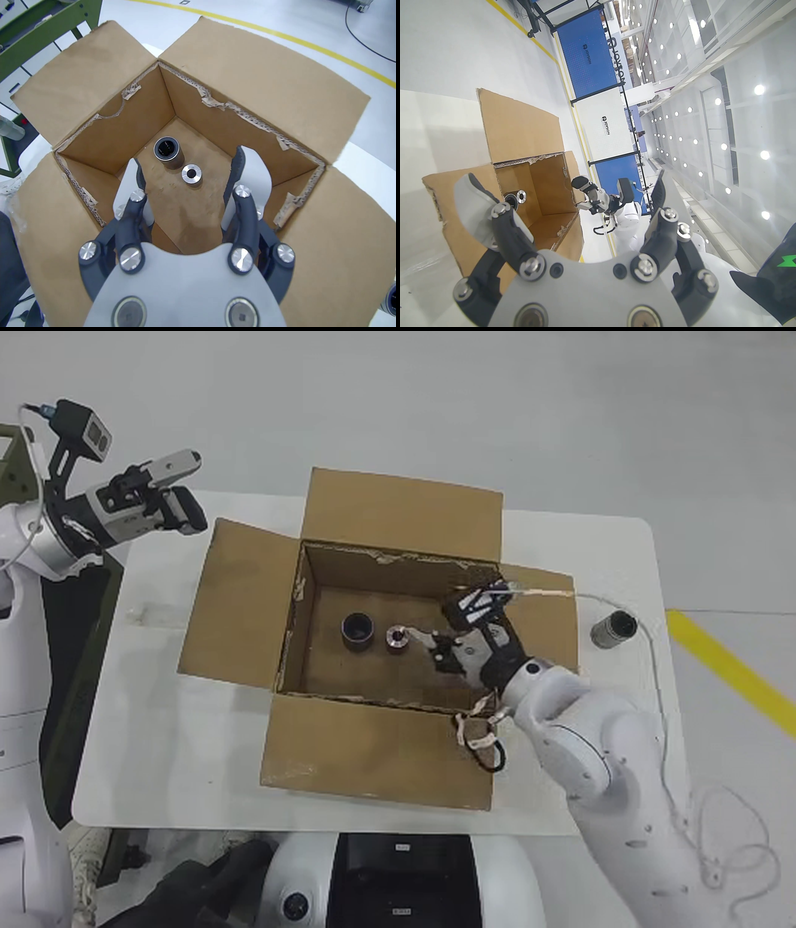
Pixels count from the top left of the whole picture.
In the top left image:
### How far from the camera would you say the dark cylinder @ (167, 149) is?
About 12.2 inches

### How far does point (206, 169) lie from the point of view of this shot?
About 13.0 inches

### Point (145, 75) is how far from the camera?
About 9.8 inches

### Please report the distance between the lens and the open cardboard box @ (254, 81).
About 7.8 inches

### Is point (97, 269) or is point (207, 166) the farther one from the camera?
Point (207, 166)

### Give me the range from the camera to point (188, 132).
About 14.5 inches

### What is the true 3D distance from the open cardboard box @ (254, 81) to the dark cylinder @ (167, 149)?
About 7.8 inches

